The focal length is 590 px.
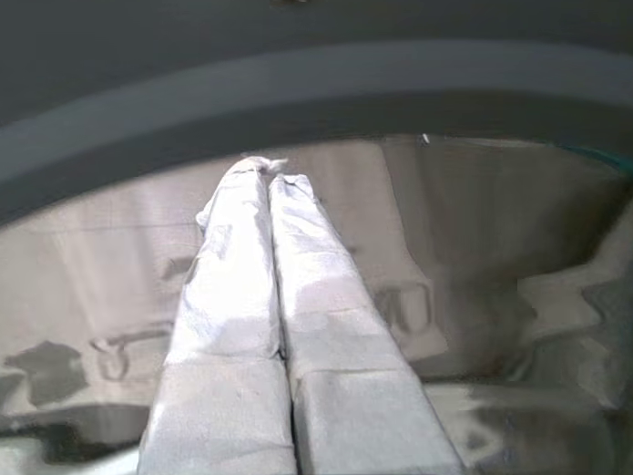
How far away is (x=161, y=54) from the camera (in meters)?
0.141

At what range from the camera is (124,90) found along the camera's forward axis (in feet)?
0.484

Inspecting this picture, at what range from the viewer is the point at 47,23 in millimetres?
125

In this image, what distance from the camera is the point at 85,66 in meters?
0.138

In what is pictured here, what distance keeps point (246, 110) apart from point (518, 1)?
2.89 inches

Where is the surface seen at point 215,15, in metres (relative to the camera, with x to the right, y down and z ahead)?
(-0.024, -0.052, 0.136)

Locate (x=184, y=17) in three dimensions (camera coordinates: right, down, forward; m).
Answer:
(-0.031, -0.052, 0.134)

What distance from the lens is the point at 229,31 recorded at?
14.1cm

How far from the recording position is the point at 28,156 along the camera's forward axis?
0.155 meters

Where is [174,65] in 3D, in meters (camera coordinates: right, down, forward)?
(-0.036, -0.044, 0.145)

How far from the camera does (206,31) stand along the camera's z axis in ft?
0.458

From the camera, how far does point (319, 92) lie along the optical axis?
0.534 ft

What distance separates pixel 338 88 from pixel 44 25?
7.8 cm

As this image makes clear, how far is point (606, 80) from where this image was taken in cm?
18.7

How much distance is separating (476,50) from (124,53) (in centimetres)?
9.4

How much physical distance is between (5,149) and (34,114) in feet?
0.052
